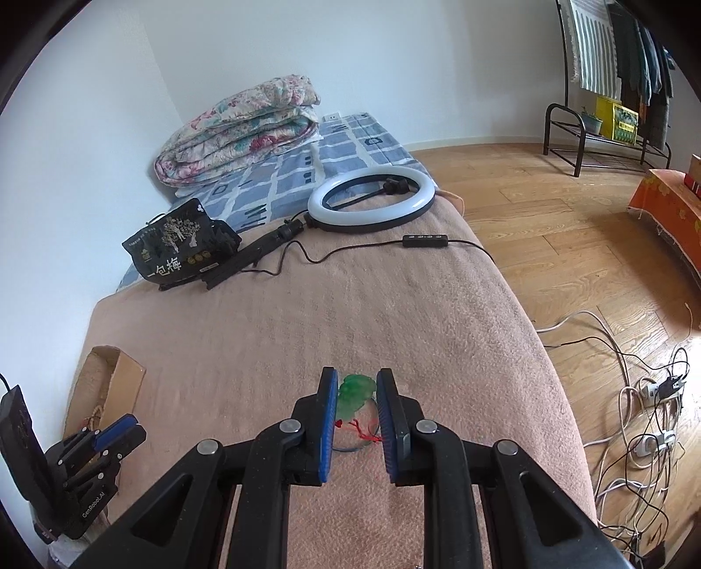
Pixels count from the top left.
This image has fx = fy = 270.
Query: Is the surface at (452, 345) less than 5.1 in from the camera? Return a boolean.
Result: false
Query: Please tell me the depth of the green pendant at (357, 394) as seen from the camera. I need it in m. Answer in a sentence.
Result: The range from the camera to the green pendant at (357, 394) is 0.116 m.
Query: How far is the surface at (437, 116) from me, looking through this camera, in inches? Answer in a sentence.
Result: The surface at (437, 116) is at a depth of 49.7 in.
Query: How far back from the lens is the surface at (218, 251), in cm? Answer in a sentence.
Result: From the lens, the surface at (218, 251) is about 43.9 cm away.
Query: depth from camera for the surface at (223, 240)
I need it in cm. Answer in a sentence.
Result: The range from the camera to the surface at (223, 240) is 44.2 cm.
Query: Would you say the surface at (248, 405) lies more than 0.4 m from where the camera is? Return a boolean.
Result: false
